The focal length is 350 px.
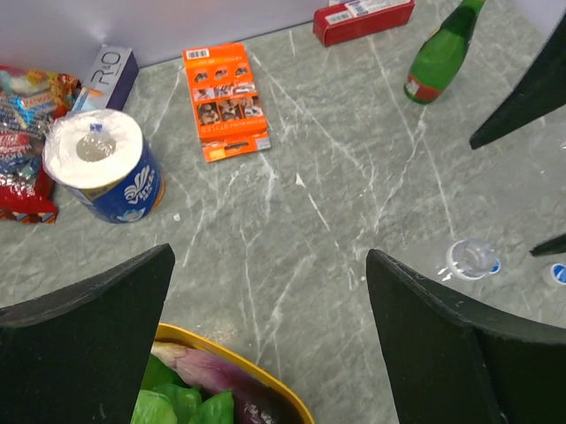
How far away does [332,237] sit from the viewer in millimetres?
468

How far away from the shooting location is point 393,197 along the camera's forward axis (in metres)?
0.50

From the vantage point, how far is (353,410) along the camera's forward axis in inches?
15.22

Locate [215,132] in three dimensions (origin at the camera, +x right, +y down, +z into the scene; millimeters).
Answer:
(-95, -116, 493)

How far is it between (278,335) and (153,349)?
14.5cm

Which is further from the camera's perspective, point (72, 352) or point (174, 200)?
point (174, 200)

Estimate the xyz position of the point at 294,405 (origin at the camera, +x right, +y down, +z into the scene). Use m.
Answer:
(0.011, 0.160, 0.287)

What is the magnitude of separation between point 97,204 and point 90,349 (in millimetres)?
353

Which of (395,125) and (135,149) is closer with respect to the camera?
(135,149)

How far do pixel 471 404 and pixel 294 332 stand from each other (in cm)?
35.9

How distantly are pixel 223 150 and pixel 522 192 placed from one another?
0.45 m

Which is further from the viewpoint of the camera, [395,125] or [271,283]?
[395,125]

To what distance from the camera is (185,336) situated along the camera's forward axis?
306mm

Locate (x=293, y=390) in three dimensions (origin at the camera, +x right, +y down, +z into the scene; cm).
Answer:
(1.3, 20.0, 38.9)

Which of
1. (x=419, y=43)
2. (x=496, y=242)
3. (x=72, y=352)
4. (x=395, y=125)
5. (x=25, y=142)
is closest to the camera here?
(x=72, y=352)

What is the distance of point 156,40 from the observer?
0.55 m

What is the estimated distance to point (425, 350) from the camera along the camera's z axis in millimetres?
93

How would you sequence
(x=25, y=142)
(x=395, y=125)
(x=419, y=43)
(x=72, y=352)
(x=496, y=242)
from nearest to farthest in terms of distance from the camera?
(x=72, y=352) < (x=25, y=142) < (x=496, y=242) < (x=395, y=125) < (x=419, y=43)

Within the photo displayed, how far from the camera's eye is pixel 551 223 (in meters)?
0.51

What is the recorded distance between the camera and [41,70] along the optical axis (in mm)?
504

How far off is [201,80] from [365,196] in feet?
0.99

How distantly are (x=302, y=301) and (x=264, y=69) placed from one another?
38.6cm

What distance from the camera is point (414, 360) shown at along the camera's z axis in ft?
0.33
